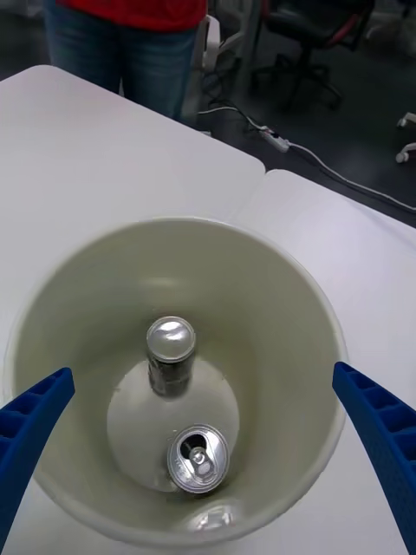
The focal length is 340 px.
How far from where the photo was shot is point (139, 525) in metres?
0.164

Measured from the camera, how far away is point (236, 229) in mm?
263

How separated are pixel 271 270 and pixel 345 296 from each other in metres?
0.299

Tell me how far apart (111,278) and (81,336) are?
0.054m

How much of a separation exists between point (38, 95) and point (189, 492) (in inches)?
30.80

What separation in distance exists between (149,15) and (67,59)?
254 millimetres

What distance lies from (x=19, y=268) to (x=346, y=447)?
1.602 ft

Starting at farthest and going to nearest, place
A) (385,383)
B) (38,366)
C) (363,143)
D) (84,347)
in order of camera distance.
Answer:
1. (363,143)
2. (385,383)
3. (84,347)
4. (38,366)

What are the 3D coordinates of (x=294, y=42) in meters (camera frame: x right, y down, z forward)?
(0.732, -1.981, 2.824)

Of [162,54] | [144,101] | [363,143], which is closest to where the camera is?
[162,54]

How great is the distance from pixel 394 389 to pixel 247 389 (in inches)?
8.48

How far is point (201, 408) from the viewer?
0.391m

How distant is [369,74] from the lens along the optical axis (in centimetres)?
269.4

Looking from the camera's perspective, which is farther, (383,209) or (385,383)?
(383,209)

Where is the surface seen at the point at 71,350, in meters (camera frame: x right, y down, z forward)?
(-0.106, 0.056, 0.267)

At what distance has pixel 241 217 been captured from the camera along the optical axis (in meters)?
0.582

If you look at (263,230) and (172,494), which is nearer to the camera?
(172,494)

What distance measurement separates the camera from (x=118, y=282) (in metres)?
0.280

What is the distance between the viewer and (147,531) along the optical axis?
0.156 m

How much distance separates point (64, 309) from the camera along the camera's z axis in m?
0.244

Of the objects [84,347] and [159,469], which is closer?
[84,347]

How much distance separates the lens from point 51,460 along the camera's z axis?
0.187 meters

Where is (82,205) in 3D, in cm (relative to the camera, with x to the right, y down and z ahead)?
(-20.4, -12.1, 55.8)
